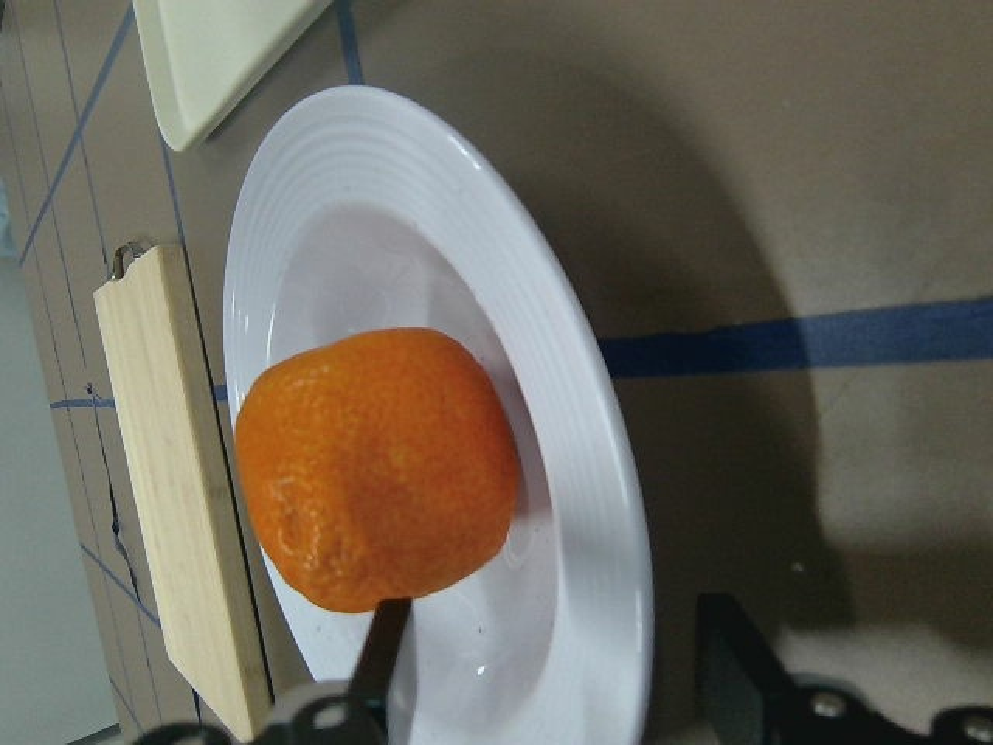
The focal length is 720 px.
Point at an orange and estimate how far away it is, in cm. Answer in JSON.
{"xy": [380, 469], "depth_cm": 16.0}
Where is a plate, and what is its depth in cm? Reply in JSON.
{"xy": [377, 224], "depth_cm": 20.1}
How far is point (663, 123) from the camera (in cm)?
15.1
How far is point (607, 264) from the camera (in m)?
0.168
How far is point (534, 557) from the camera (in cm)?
20.3
